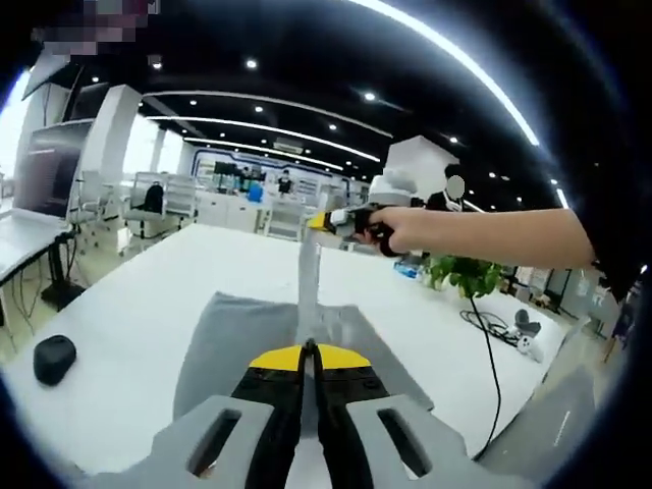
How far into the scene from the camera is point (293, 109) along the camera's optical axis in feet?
12.706

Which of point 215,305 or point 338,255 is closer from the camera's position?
point 215,305

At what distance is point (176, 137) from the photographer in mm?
4841

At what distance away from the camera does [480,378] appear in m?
0.316

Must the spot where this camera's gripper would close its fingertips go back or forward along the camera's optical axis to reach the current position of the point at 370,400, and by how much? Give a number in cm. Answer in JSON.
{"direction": "back", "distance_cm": 6.5}

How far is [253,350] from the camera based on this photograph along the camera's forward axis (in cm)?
31.8

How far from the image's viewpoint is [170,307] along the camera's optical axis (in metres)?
0.346

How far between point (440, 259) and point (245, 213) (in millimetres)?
2409

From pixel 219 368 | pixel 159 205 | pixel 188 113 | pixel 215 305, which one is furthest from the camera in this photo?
pixel 188 113

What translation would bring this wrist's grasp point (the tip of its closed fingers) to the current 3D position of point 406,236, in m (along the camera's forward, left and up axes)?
(0.132, -0.113, 0.063)

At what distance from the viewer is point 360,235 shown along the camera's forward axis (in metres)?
0.333

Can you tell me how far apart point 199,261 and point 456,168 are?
211.2cm

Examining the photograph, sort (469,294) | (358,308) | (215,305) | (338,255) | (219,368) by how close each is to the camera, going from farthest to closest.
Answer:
1. (338,255)
2. (469,294)
3. (358,308)
4. (215,305)
5. (219,368)

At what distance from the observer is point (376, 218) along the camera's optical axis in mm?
308

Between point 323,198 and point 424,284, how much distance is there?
3.397 metres

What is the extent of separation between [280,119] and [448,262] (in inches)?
197.66

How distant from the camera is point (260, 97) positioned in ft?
10.771

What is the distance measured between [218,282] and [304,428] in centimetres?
42.2

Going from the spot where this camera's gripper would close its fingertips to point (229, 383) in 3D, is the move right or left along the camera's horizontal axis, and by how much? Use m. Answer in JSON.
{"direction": "left", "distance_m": 0.120}

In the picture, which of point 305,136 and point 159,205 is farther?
point 305,136

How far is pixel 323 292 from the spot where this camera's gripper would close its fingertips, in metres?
0.518

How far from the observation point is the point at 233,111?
13.544ft

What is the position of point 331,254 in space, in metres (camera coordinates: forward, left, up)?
(1.144, -0.067, -0.038)

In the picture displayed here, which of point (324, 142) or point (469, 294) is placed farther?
point (324, 142)

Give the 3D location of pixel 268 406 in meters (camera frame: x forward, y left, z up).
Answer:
(0.056, 0.017, -0.053)

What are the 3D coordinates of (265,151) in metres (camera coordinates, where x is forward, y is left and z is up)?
(5.238, 1.426, 2.546)

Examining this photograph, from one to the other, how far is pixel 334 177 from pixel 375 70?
10.695 feet
